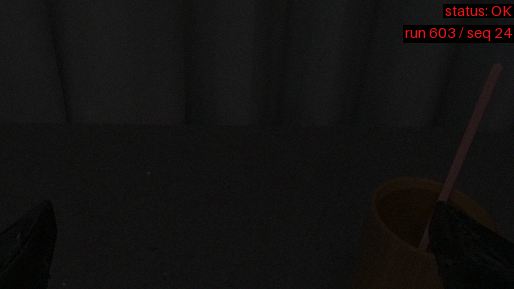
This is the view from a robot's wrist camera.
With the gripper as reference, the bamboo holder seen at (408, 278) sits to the right.
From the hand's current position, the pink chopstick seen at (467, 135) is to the right.
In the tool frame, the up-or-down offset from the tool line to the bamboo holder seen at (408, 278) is 18 cm down.
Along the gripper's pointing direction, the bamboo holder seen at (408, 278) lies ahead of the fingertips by 13 cm.
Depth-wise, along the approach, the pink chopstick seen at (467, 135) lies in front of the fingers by 20 cm.
